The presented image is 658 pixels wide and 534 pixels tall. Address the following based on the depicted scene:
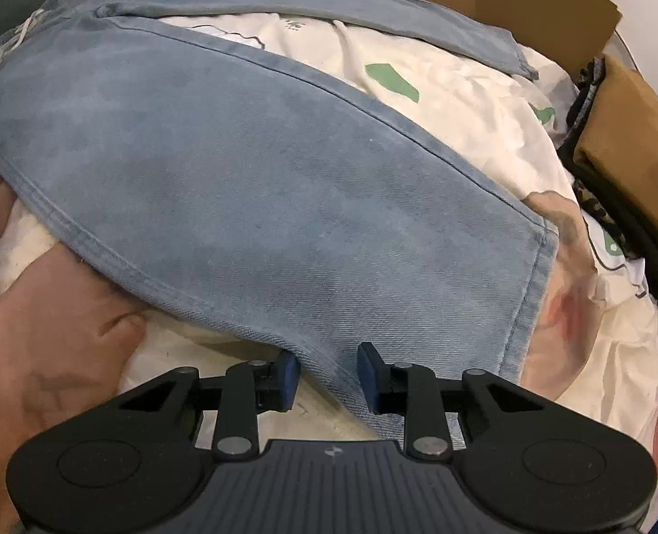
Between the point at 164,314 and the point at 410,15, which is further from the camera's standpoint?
the point at 410,15

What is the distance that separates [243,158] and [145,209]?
0.242ft

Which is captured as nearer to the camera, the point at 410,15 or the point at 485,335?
the point at 485,335

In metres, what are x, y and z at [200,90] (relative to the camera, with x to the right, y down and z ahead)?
(-0.110, -0.149, 0.240)

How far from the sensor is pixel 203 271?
0.18 metres

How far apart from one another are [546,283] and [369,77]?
0.24 m

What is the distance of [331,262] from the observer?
7.46 inches

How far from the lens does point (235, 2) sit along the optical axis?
342 millimetres

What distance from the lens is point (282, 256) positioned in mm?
187

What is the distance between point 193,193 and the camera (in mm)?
197

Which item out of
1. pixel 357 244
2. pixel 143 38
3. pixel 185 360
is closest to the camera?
pixel 185 360

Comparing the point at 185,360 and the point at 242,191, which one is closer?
the point at 185,360

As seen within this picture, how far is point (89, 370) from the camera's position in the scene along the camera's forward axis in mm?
136

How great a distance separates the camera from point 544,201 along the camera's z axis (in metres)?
0.23

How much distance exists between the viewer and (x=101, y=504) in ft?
0.11

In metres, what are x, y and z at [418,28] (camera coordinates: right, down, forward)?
(0.125, -0.335, 0.369)

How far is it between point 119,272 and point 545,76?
0.58 meters

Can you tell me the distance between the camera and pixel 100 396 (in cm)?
13.5

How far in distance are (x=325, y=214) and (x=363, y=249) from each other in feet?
0.10

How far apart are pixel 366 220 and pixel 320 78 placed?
0.480ft

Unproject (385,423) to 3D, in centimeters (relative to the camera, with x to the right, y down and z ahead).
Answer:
(2.7, 7.4, 14.5)

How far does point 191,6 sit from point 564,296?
55.2 cm

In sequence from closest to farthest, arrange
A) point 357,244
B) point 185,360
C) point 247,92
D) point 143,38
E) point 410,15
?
point 185,360
point 357,244
point 247,92
point 143,38
point 410,15
